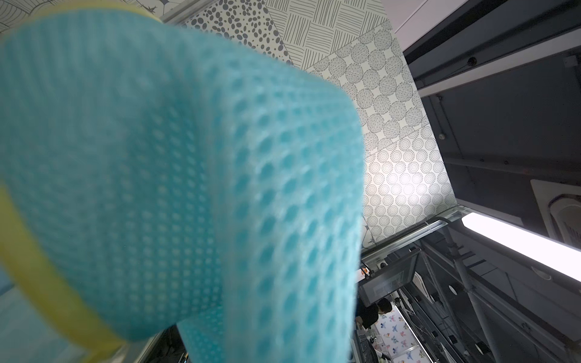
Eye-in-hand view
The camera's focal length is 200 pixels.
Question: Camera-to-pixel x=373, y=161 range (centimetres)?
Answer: 73 centimetres.

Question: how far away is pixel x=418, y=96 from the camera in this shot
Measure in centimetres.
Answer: 69 centimetres.

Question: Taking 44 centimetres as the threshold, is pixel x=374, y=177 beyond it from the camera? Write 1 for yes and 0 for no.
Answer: 1

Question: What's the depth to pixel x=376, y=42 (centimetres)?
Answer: 67 centimetres.

